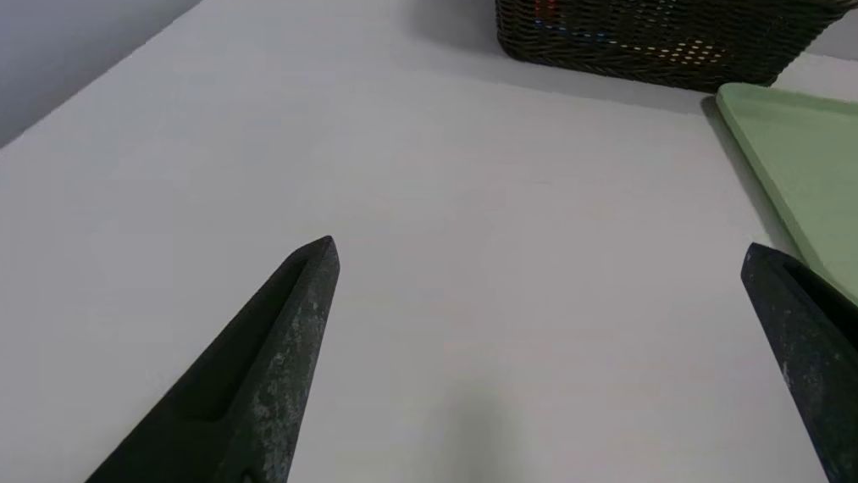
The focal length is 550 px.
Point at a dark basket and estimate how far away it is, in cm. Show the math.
Location: (688, 24)
Opposite edges: (497, 27), (826, 27)
Apparent span = 826 - 497 = 329 px
Physical span ~ 24.8 cm
Distance = focal length * physical span / apparent span = 550 * 24.8 / 329 = 41.5 cm
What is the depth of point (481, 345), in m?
0.225
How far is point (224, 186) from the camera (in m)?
0.274
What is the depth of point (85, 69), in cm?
36.4
